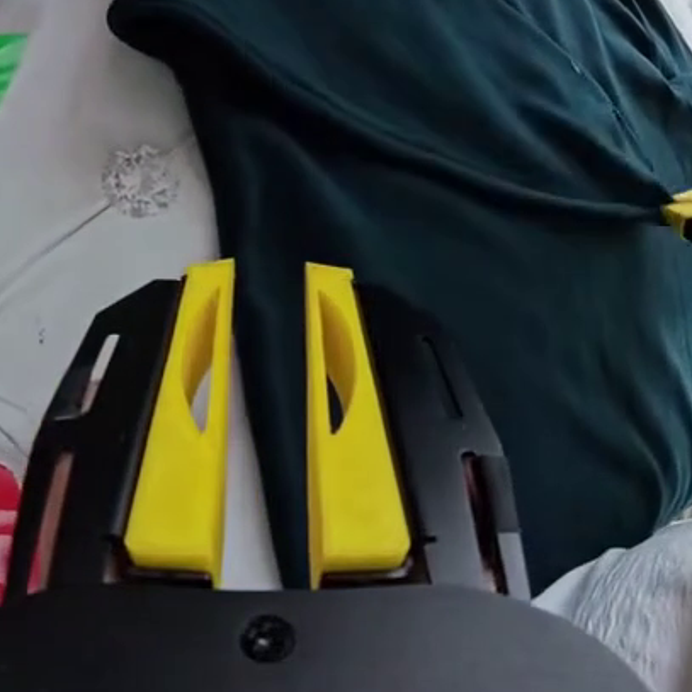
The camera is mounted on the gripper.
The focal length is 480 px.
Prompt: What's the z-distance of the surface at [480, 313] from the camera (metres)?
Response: 0.254 m

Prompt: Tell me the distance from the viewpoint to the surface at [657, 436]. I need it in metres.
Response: 0.344 m

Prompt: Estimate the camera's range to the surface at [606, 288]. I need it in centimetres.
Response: 30.9 cm

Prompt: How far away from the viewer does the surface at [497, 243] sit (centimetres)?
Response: 25.7 cm

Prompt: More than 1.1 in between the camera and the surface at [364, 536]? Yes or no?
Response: yes

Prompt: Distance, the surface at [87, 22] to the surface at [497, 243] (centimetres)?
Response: 23.6 cm

